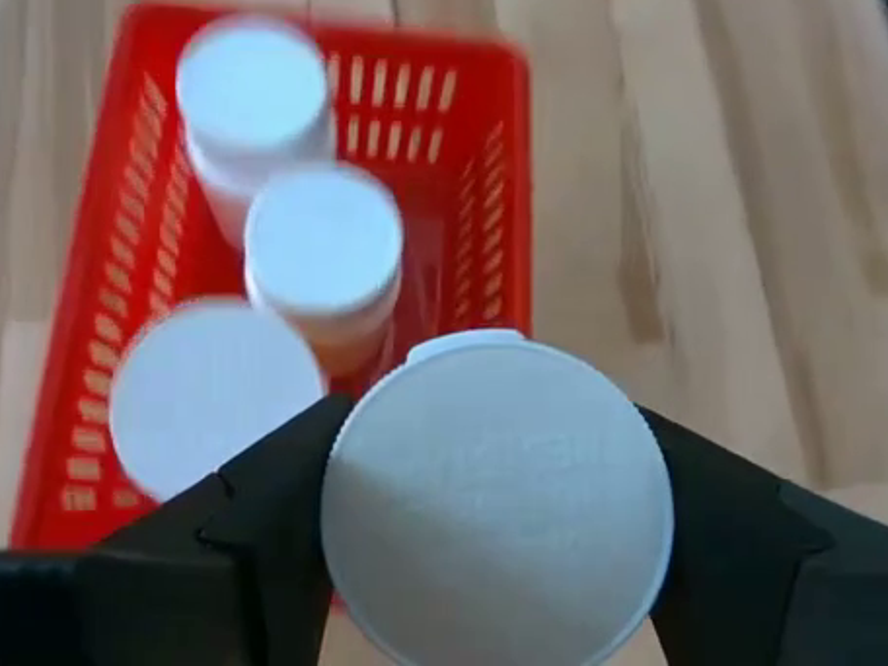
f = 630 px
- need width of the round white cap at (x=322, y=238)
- about 1.4 in
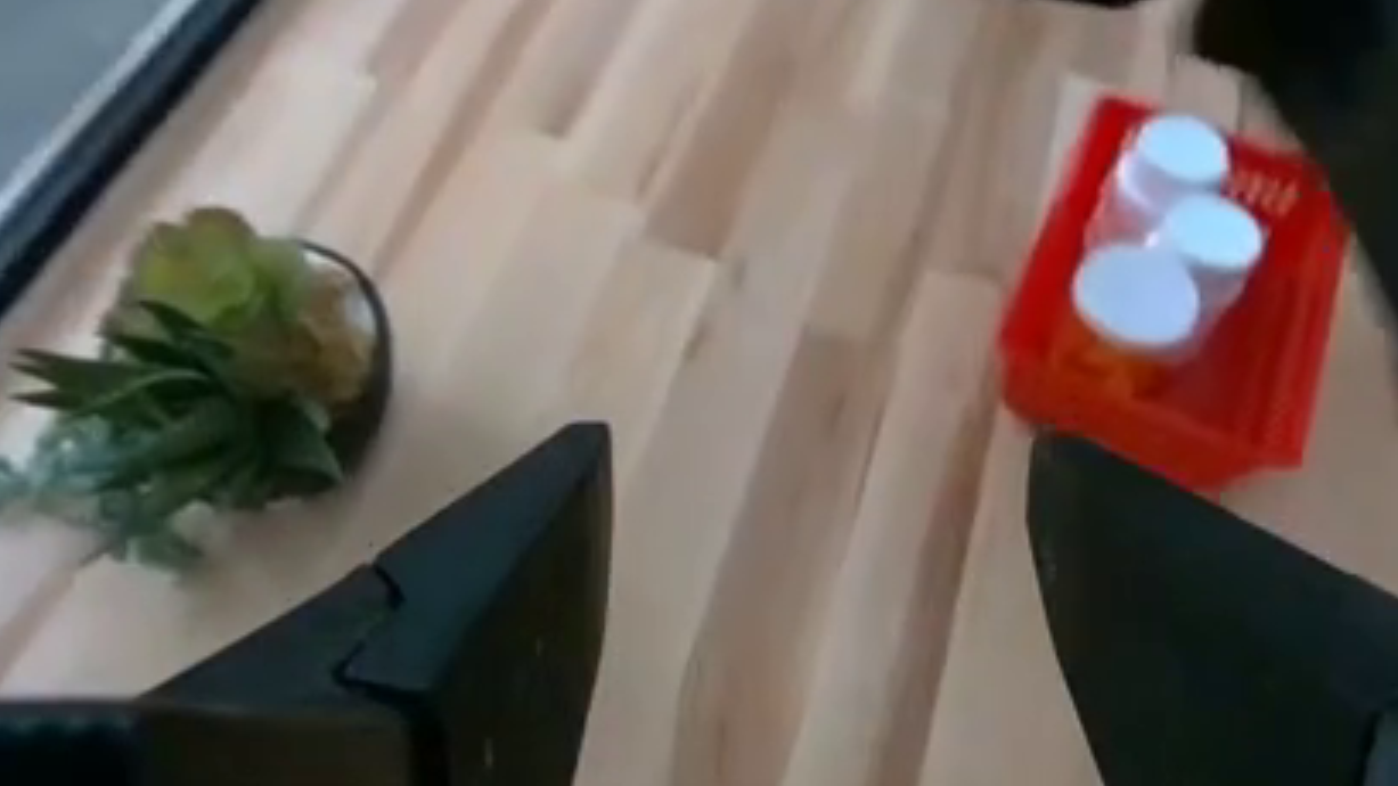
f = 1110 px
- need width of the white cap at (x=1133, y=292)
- about 1.8 in
